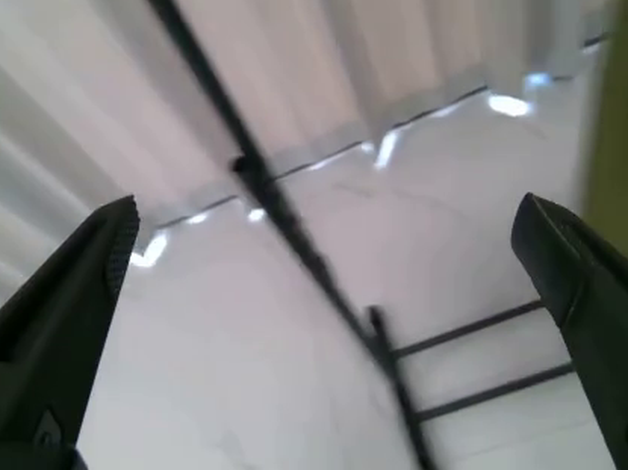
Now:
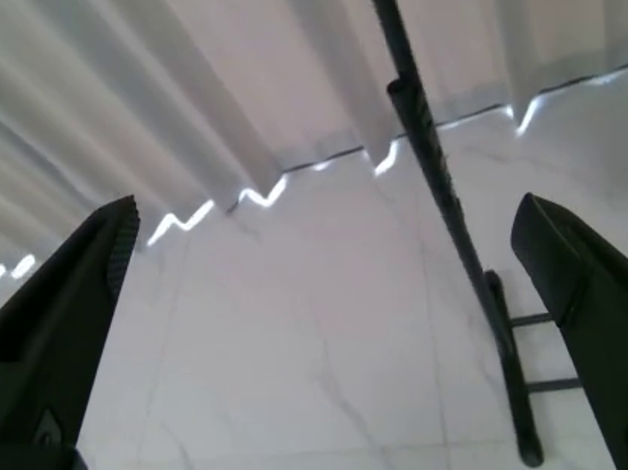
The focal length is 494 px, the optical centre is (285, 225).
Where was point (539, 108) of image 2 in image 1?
[396, 142]
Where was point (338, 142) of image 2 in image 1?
[210, 193]
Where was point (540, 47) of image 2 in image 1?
[386, 87]
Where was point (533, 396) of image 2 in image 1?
[424, 424]
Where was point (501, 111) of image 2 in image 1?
[361, 147]
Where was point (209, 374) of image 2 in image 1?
[101, 461]
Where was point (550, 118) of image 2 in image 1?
[407, 151]
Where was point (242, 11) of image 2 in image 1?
[90, 72]
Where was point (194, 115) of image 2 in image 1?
[52, 182]
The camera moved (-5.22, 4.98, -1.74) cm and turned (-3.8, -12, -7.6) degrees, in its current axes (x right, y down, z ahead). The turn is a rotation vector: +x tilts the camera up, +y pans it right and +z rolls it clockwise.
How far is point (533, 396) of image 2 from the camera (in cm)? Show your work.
Match in image 1: (424, 424)
Lens distortion: small
With the camera's turn undone = (424, 424) rotated by (3.8, 12, 7.6) degrees = (511, 425)
Disparity in y = 425 − 396 = 29 px
Pixels from centre = 425 − 225 = 200 px
Depth = (focal length × move down − pixels from centre × move ahead) / disparity = (494 × 4.98 − 200 × (-1.74)) / 29 = (2460.12 − (-348)) / 29 = 2808.12 / 29 = 96.8 cm
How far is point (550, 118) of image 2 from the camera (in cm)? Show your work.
Match in image 1: (407, 151)
Lens distortion: small
With the camera's turn undone = (407, 151) rotated by (3.8, 12, 7.6) degrees = (539, 135)
Disparity in y = 135 − 118 = 17 px
Pixels from centre = 135 − 225 = -90 px
Depth = (focal length × move down − pixels from centre × move ahead) / disparity = (494 × 4.98 − (-90) × (-1.74)) / 17 = (2460.12 − 156.6) / 17 = 2303.52 / 17 = 135.5 cm
